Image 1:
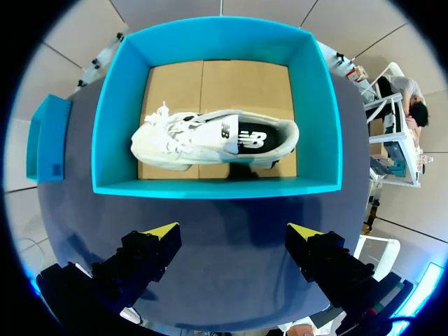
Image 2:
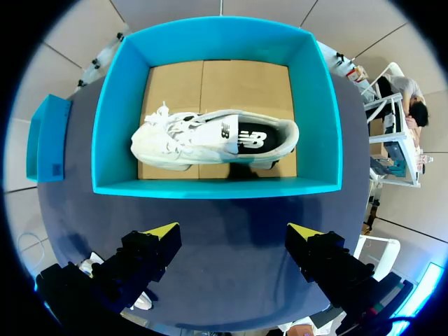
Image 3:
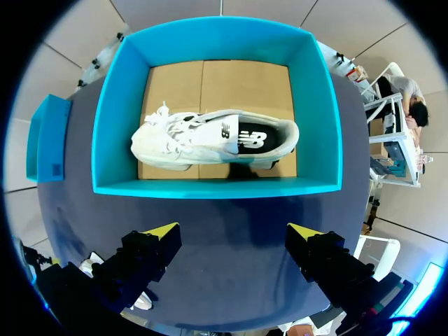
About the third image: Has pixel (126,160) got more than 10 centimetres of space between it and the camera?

yep

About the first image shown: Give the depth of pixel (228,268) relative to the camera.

Measured from the camera, pixel (228,268) is 31.1 centimetres away.

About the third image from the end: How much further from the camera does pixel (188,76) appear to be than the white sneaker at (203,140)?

Compared with the white sneaker at (203,140), pixel (188,76) is farther from the lens by 8.6 centimetres.

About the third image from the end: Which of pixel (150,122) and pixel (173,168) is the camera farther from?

Of the pair pixel (150,122) and pixel (173,168), the one farther out is pixel (173,168).

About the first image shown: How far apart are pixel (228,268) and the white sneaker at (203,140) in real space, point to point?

Straight-line distance, pixel (228,268) to the white sneaker at (203,140): 30.7 centimetres.

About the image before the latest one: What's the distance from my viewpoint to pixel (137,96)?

Looking through the camera, pixel (137,96) is about 24.7 centimetres away.

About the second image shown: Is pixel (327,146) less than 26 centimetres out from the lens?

yep

